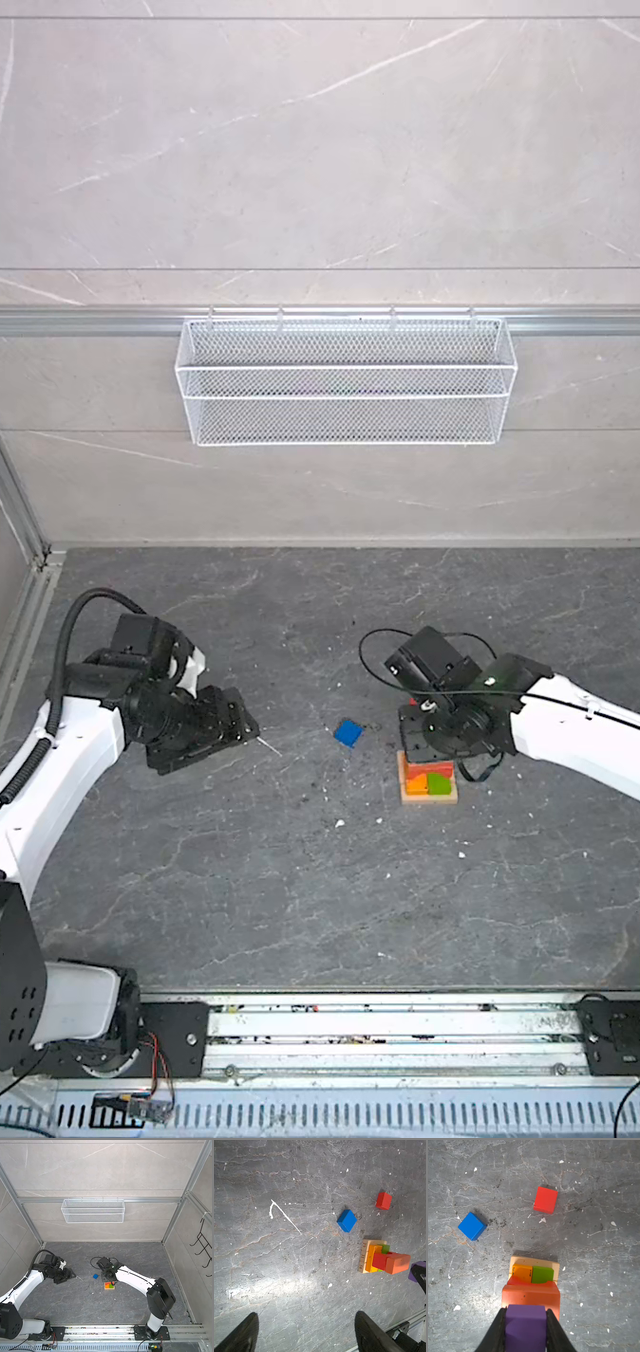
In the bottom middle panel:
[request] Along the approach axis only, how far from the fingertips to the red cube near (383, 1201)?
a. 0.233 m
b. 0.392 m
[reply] a
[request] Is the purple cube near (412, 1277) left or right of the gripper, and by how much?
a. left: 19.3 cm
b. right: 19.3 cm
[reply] b
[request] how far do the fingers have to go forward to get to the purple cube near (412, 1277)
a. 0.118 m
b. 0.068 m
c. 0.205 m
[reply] a
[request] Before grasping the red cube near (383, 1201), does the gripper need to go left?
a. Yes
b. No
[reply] b
